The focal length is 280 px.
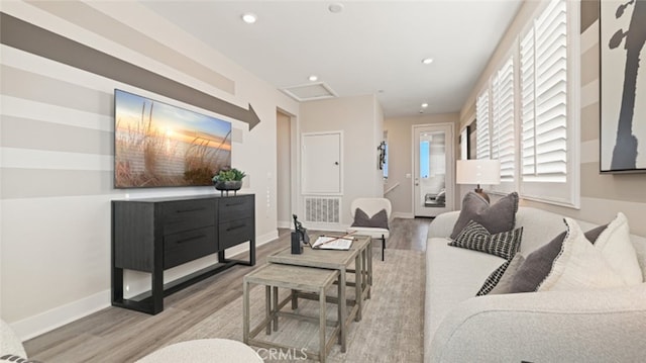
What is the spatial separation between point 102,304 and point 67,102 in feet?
5.13

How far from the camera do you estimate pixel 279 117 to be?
20.1 feet

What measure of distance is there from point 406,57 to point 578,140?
2.52 metres

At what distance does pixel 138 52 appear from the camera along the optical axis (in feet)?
8.18

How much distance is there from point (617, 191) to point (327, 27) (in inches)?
106

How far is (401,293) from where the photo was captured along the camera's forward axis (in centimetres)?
247

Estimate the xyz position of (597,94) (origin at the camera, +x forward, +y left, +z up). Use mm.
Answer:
(1422, -1400, 443)

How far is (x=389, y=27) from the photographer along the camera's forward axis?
2.95m

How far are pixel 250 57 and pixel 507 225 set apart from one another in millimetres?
3397

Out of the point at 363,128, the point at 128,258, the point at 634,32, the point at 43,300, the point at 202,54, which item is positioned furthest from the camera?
the point at 363,128

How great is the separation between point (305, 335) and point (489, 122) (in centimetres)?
346

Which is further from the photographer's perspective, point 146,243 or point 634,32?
point 146,243

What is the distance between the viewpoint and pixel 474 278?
1632 millimetres

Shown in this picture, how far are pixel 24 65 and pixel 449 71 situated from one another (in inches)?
178

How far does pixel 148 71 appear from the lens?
8.46ft

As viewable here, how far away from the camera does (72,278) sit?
203 cm

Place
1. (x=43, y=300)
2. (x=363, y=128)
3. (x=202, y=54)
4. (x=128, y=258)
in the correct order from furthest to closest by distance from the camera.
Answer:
(x=363, y=128)
(x=202, y=54)
(x=128, y=258)
(x=43, y=300)

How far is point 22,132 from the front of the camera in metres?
1.77

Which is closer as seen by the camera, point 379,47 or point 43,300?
point 43,300

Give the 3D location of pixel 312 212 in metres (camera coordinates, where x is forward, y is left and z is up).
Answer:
(5.66, 0.22, -0.64)

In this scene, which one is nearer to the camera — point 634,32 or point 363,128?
point 634,32

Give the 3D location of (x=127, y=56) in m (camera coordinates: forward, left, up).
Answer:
(2.39, 1.68, 1.07)

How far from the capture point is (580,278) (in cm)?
82
